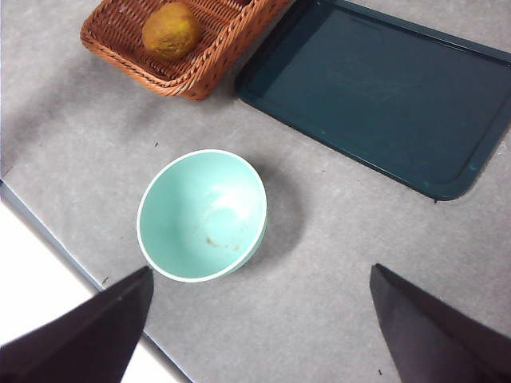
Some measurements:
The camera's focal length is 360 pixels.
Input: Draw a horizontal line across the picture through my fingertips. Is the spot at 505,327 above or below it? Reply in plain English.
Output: In the picture, the spot at 505,327 is below the fingertips.
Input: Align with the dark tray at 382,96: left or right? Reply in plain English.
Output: Hmm, right.
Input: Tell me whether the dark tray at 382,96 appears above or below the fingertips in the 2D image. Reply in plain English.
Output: In the 2D image, the dark tray at 382,96 is above the fingertips.
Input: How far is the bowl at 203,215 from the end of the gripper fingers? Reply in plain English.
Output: roughly 24.8 centimetres
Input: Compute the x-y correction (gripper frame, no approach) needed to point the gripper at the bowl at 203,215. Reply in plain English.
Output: Shift 6.0 centimetres left and 8.4 centimetres down.
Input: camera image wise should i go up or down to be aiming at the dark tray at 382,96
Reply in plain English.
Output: Should be up.
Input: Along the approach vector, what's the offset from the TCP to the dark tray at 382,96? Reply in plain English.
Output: 27.2 centimetres or so.
